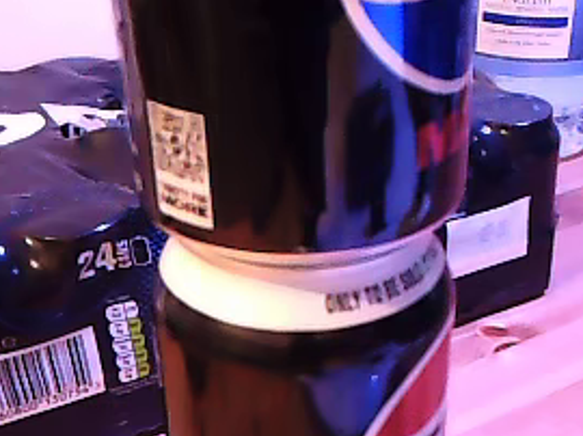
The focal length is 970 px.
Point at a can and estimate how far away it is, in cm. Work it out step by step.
Location: (299, 24)
Edges: (119, 18), (471, 26)
Span in the image = sqrt((471 - 119)^2 + (26 - 18)^2) = 352 px
True span: about 5.8 cm
Depth = focal length * true span / span in the image = 970 * 5.8 / 352 = 16.0 cm
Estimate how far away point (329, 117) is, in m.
0.16
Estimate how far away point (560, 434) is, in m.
0.50
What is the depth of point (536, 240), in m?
0.59
